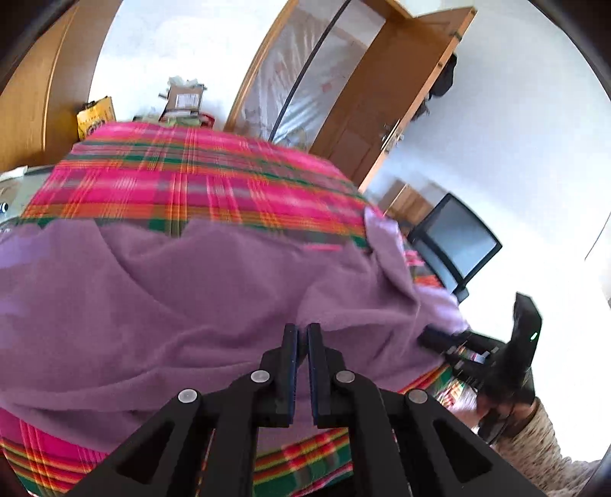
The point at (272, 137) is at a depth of 1.70 metres.
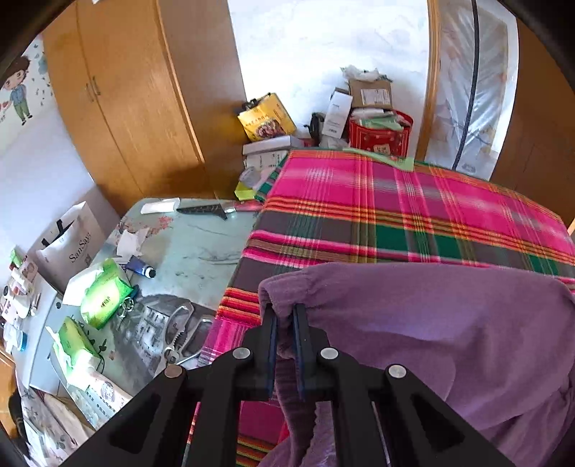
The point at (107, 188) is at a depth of 0.90 metres.
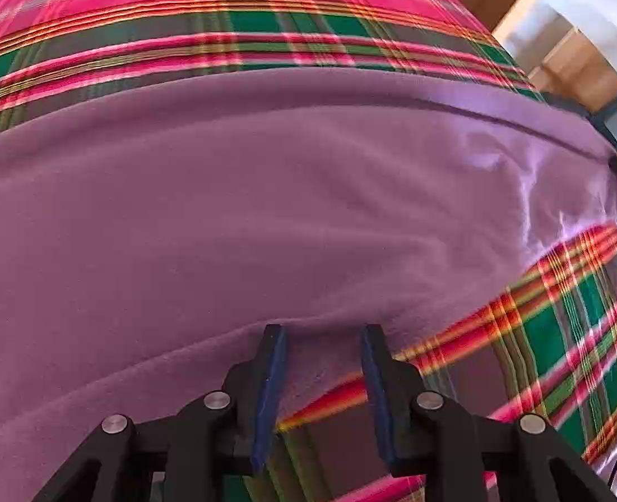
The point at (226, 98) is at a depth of 0.16 metres.
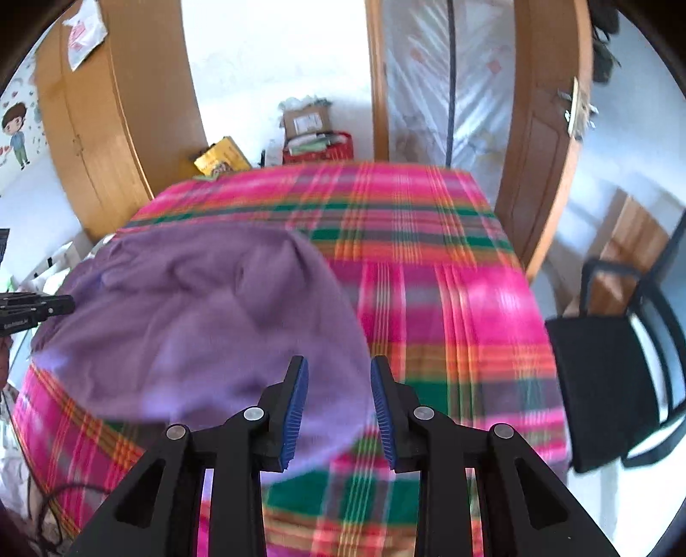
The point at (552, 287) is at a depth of 1.10 metres.
